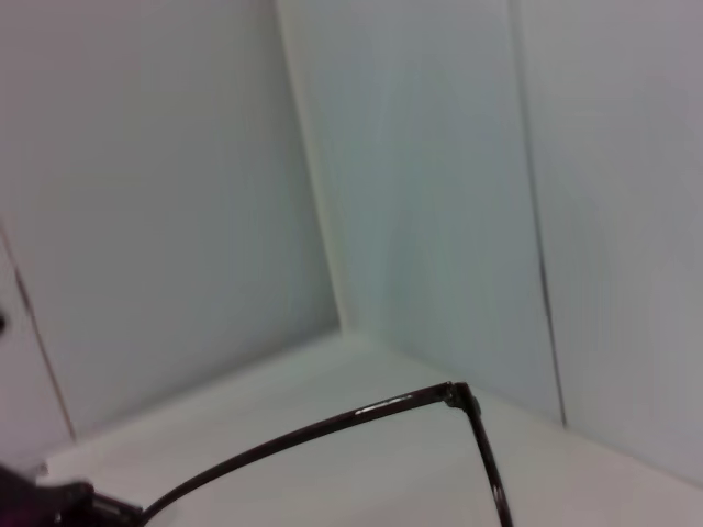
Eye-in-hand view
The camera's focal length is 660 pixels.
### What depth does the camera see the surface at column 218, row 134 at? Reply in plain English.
The camera sees the surface at column 218, row 134 at a depth of 0.803 meters.

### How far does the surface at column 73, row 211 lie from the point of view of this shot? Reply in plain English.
Looking through the camera, the surface at column 73, row 211 is about 0.735 meters away.

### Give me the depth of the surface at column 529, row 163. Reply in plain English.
The range from the camera to the surface at column 529, row 163 is 0.536 meters.

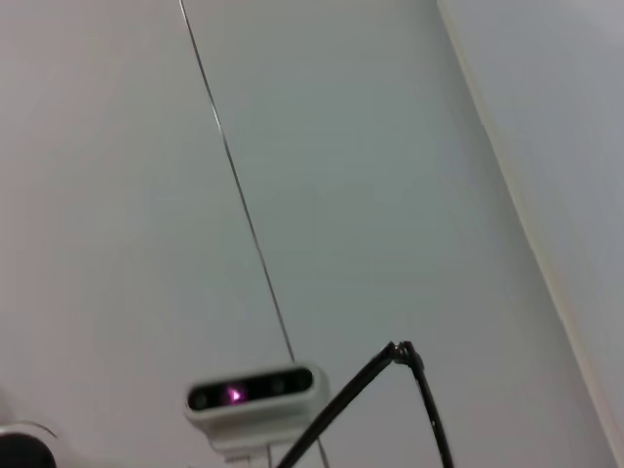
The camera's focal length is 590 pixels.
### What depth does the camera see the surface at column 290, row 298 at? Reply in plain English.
The camera sees the surface at column 290, row 298 at a depth of 0.750 meters.

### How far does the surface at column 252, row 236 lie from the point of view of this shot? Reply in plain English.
Looking through the camera, the surface at column 252, row 236 is about 0.757 meters away.

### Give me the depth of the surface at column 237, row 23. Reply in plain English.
The range from the camera to the surface at column 237, row 23 is 0.800 meters.

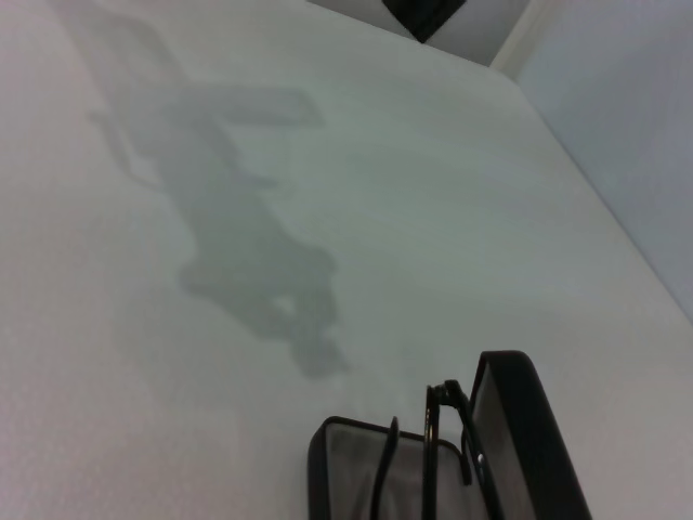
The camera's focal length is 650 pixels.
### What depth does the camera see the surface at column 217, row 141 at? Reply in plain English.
The camera sees the surface at column 217, row 141 at a depth of 0.396 meters.

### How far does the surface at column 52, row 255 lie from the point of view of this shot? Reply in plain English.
Looking through the camera, the surface at column 52, row 255 is about 0.285 meters away.

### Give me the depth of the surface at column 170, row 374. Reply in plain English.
The range from the camera to the surface at column 170, row 374 is 0.269 meters.

